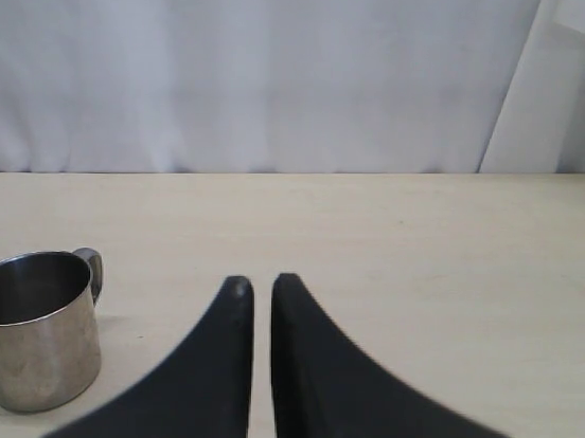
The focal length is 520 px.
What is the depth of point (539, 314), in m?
0.461
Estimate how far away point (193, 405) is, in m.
0.065
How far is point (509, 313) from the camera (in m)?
0.461
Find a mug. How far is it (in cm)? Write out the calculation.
Location: (28, 307)
Edges: (28, 254), (40, 410)
Span in the image = √((40 − 28)² + (410 − 254)²) = 156 px
Actual span ≈ 11.0 cm
Depth = focal length × actual span ÷ span in the image = 520 × 11.0 ÷ 156 = 36.7 cm
